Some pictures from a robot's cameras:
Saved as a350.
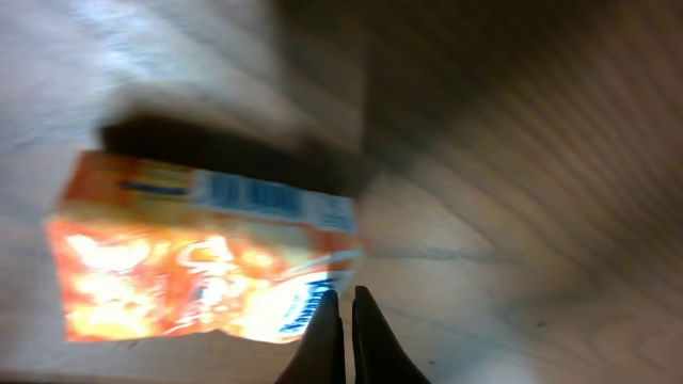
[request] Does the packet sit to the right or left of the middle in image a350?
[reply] left
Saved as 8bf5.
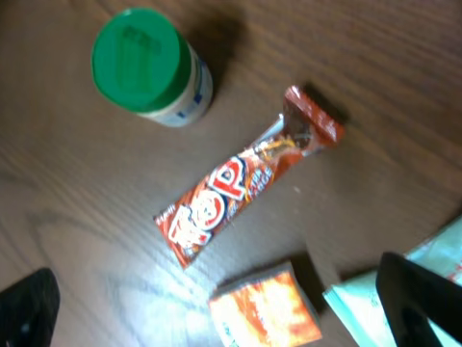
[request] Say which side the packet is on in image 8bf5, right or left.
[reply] right
